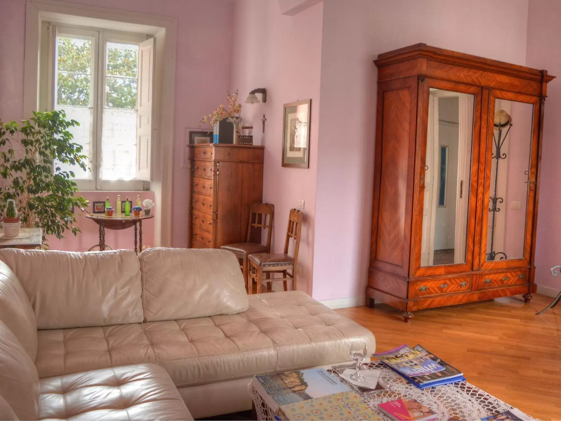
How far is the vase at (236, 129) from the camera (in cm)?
593.4
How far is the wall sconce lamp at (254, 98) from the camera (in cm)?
581.2
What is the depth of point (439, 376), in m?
2.311
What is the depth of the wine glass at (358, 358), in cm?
230.9
